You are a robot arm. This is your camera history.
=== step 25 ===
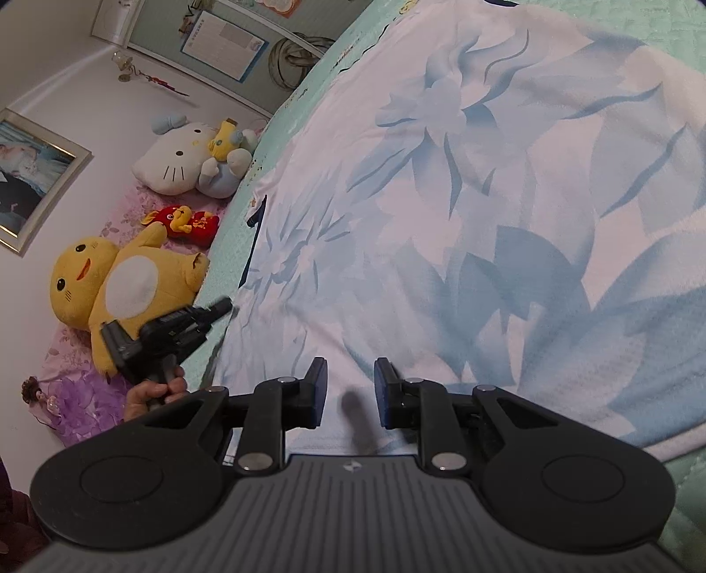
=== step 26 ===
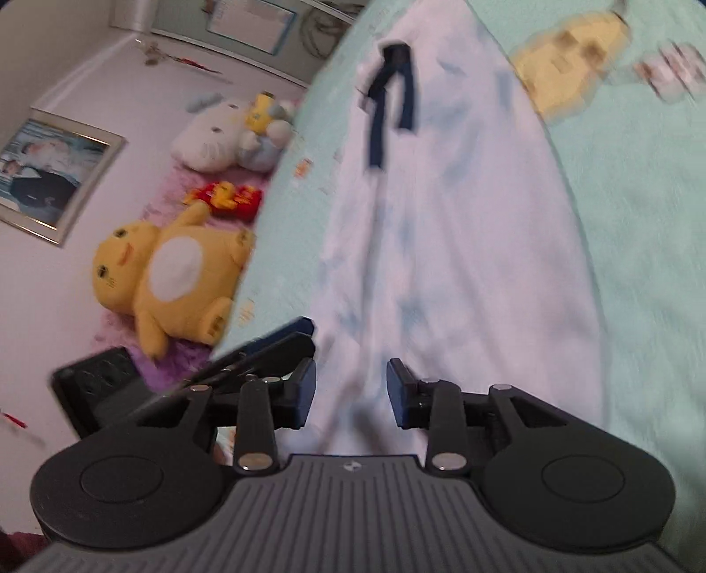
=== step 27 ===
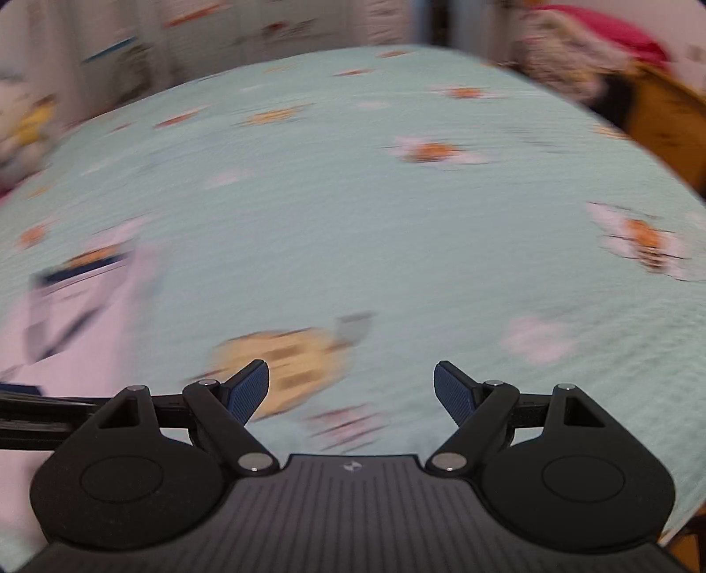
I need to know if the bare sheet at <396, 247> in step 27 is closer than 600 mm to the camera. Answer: Yes.
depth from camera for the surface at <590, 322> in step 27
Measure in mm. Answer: Its depth is about 242 mm.
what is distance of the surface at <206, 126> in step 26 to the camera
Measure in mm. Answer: 1278 mm.
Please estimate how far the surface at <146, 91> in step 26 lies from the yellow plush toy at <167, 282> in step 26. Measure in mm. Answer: Roughly 1630 mm.
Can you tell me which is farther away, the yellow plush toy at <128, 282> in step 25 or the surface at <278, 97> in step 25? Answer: That would be the surface at <278, 97> in step 25.
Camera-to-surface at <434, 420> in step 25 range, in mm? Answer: 72 mm, roughly.
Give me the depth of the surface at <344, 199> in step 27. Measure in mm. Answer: 378 mm.
